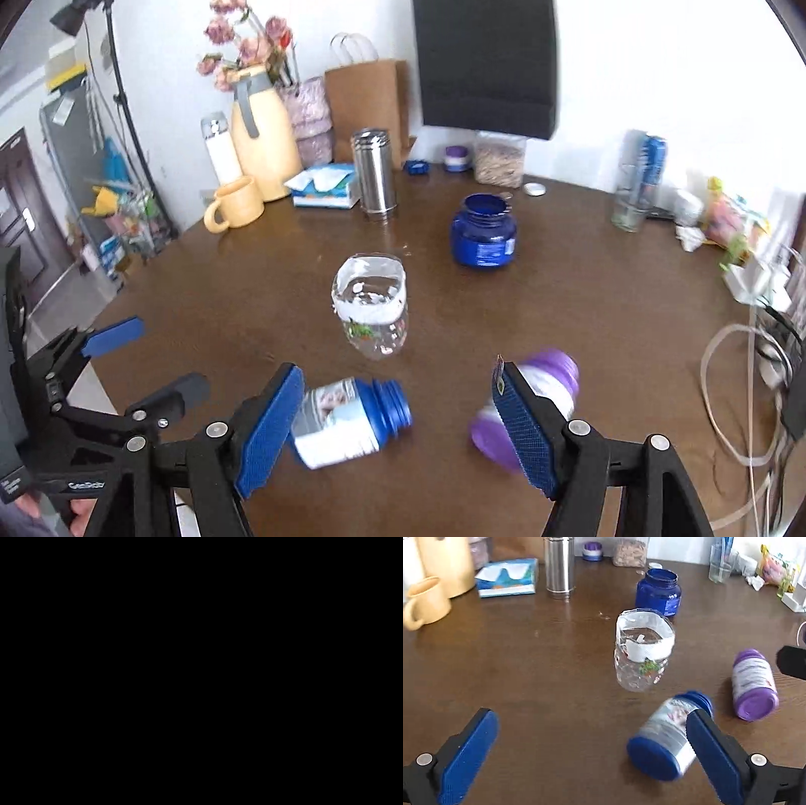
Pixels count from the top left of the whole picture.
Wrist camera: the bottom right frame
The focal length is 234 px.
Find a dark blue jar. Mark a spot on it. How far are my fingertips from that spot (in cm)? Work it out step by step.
Where the fingertips would meet: at (589, 704), depth ≈ 13.1 cm
Dark blue jar: at (658, 592), depth ≈ 39.9 cm
Ahead = object depth - fingertip depth = 39.9 - 13.1 = 26.8 cm
Right of the fingertips ≈ 12.1 cm
Down from the fingertips ≈ -12.6 cm
Distance = √(ahead² + right² + down²) = √(26.8² + 12.1² + (-12.6)²) = 32.0 cm
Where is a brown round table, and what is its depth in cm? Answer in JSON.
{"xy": [536, 676], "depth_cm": 32.1}
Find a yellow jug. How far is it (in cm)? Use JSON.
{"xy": [443, 544], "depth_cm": 41.5}
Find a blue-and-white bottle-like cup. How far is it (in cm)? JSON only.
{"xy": [668, 736], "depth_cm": 18.5}
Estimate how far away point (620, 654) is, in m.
0.268
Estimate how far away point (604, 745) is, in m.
0.242
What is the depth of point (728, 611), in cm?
47.2
